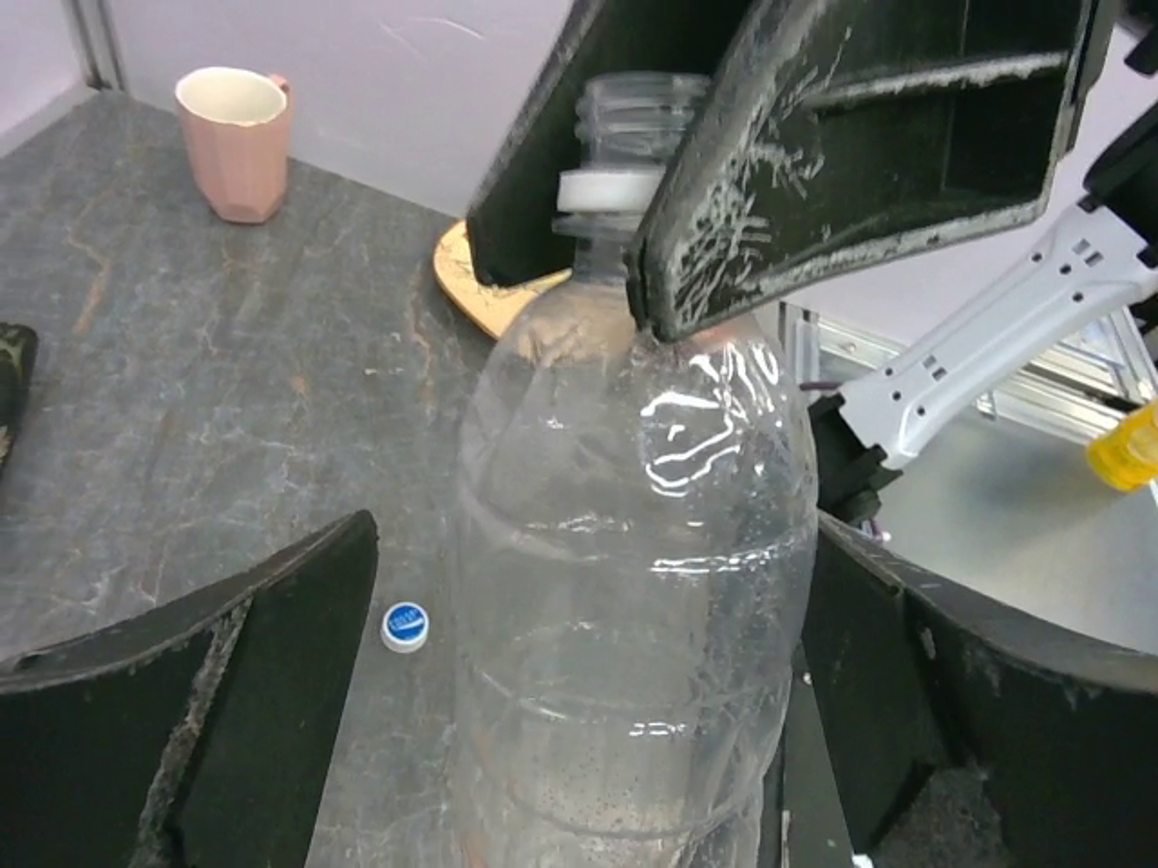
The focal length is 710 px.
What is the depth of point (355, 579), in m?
0.135
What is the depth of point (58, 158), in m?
0.641
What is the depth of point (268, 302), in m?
0.611
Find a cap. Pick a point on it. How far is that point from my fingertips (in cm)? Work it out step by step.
Where the fingertips would meet: pixel (581, 525), depth ≈ 14.9 cm
Cap: pixel (404, 622), depth ≈ 46.7 cm
Ahead = object depth - fingertip depth = 46.7 - 14.9 = 31.8 cm
Right of the fingertips ≈ -12.1 cm
Down from the fingertips ≈ 10.5 cm
Total distance = √(ahead² + right² + down²) = √(31.8² + (-12.1)² + 10.5²) = 35.6 cm
